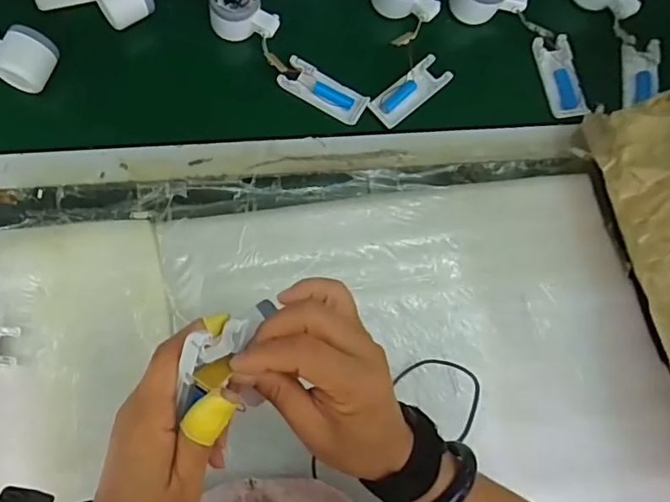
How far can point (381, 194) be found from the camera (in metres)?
0.599

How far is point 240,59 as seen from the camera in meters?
0.610

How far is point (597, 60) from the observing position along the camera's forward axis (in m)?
0.712

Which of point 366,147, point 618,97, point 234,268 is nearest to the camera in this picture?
point 234,268

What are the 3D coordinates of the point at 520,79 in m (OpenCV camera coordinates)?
(0.216, -0.207, 0.664)

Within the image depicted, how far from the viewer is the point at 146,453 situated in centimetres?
26.2

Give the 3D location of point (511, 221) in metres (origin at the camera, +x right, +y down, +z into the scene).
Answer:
(0.187, -0.034, 0.614)

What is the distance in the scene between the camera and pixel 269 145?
58.4cm

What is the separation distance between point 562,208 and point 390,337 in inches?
9.49

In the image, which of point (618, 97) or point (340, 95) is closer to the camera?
point (340, 95)

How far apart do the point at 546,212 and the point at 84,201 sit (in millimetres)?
510

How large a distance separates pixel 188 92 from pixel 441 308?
386mm

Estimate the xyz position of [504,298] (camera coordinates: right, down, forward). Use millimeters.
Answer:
(173, 49, 596)

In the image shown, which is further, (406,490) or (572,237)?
(572,237)

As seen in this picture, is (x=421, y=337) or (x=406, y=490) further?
(x=421, y=337)

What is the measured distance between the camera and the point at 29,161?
53.2cm

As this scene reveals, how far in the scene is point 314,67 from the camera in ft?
2.006

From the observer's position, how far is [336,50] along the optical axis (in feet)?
2.062

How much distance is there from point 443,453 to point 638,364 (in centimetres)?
34.8

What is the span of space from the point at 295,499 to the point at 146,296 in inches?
9.43

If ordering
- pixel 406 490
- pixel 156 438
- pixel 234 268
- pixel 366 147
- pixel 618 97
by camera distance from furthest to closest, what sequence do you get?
pixel 618 97 > pixel 366 147 > pixel 234 268 > pixel 406 490 > pixel 156 438

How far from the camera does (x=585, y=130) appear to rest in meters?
0.623

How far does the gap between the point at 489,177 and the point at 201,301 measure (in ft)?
1.156
